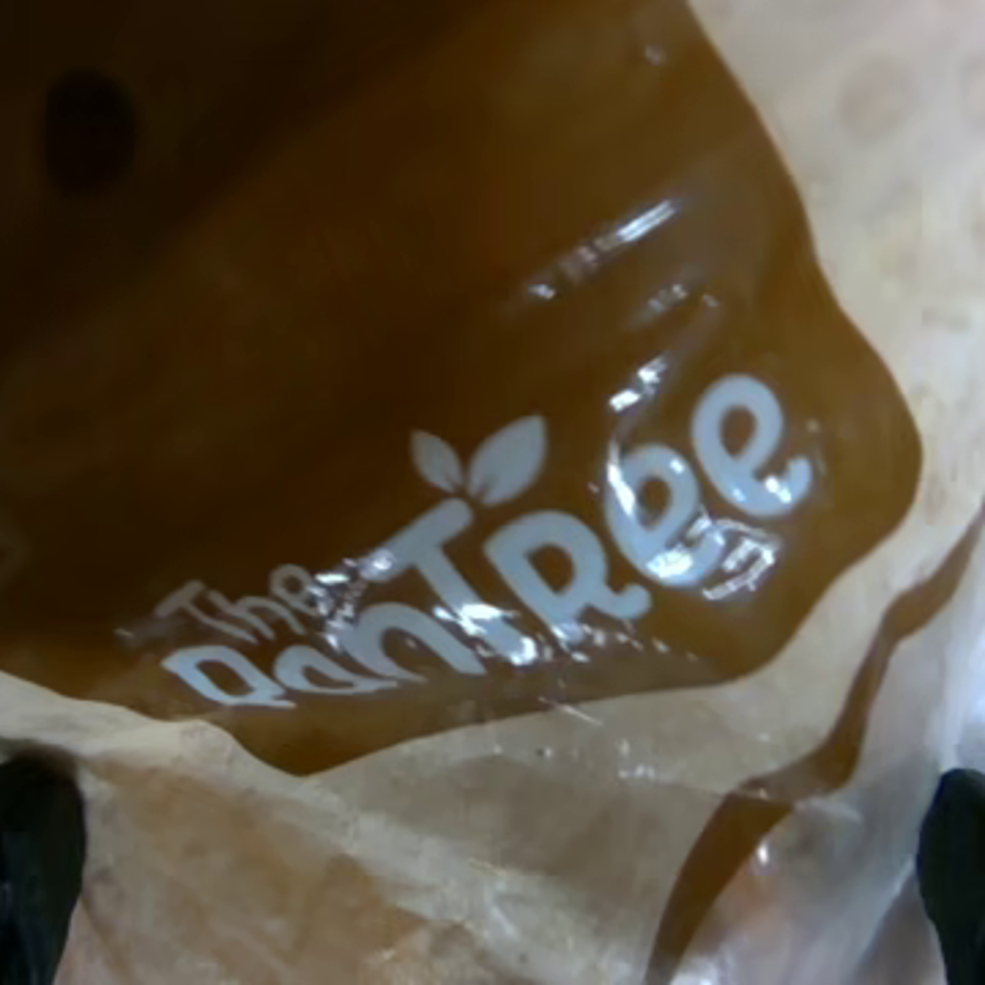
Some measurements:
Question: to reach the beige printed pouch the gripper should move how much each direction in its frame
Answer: Left by 0.003 meters, up by 0.043 meters and forward by 0.003 meters

